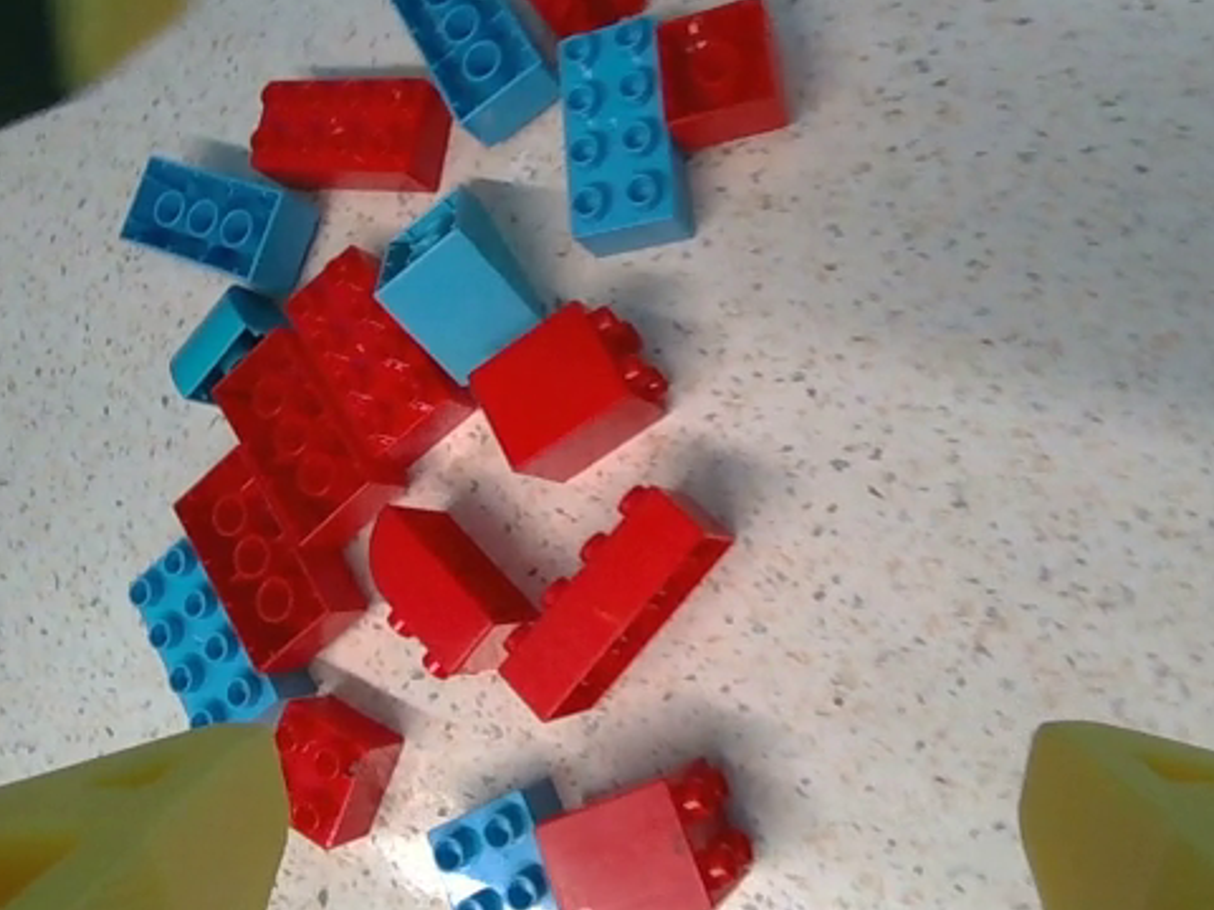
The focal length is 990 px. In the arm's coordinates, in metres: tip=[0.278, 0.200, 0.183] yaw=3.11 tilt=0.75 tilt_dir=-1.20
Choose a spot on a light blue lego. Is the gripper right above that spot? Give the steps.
Light blue lego: pixel (623, 165)
Spot straight below the gripper: (880, 677)
Error right in the picture ≈ -0.060 m
Error up in the picture ≈ 0.140 m
Picture right, in the arm's axes = (cos(yaw), sin(yaw)) = (cos(3.11), sin(3.11)) = (-1.000, 0.032)
Picture up, in the arm's axes = (-sin(yaw), cos(yaw)) = (-0.032, -1.000)
Move = error right · picture right + error up · picture up = -0.060 · (-1.000, 0.032) + 0.140 · (-0.032, -1.000) = (0.056, -0.142) m
Goal = tip + move = (0.278, 0.200) + (0.056, -0.142) = (0.334, 0.058) m
Length of the move = √(0.056² + (-0.142)²) = 0.153 m
Lined up (within 0.02 m)? 0.153 ≥ 0.02, so no
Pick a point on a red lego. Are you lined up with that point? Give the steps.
Red lego: pixel (646, 564)
Spot straight below the gripper: (880, 677)
Error right in the picture ≈ -0.052 m
Error up in the picture ≈ 0.028 m
Picture right, in the arm's axes = (cos(yaw), sin(yaw)) = (cos(3.11), sin(3.11)) = (-1.000, 0.032)
Picture up, in the arm's axes = (-sin(yaw), cos(yaw)) = (-0.032, -1.000)
Move = error right · picture right + error up · picture up = -0.052 · (-1.000, 0.032) + 0.028 · (-0.032, -1.000) = (0.051, -0.030) m
Goal = tip + move = (0.278, 0.200) + (0.051, -0.030) = (0.329, 0.170) m
Length of the move = √(0.051² + (-0.030)²) = 0.059 m
Lined up (within 0.02 m)? 0.059 ≥ 0.02, so no
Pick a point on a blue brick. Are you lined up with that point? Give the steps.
Blue brick: pixel (489, 66)
Spot straight below the gripper: (880, 677)
Error right in the picture ≈ -0.106 m
Error up in the picture ≈ 0.183 m
Picture right, in the arm's axes = (cos(yaw), sin(yaw)) = (cos(3.11), sin(3.11)) = (-1.000, 0.032)
Picture up, in the arm's axes = (-sin(yaw), cos(yaw)) = (-0.032, -1.000)
Move = error right · picture right + error up · picture up = -0.106 · (-1.000, 0.032) + 0.183 · (-0.032, -1.000) = (0.100, -0.186) m
Goal = tip + move = (0.278, 0.200) + (0.100, -0.186) = (0.378, 0.014) m
Length of the move = √(0.100² + (-0.186)²) = 0.211 m
Lined up (within 0.02 m)? 0.211 ≥ 0.02, so no
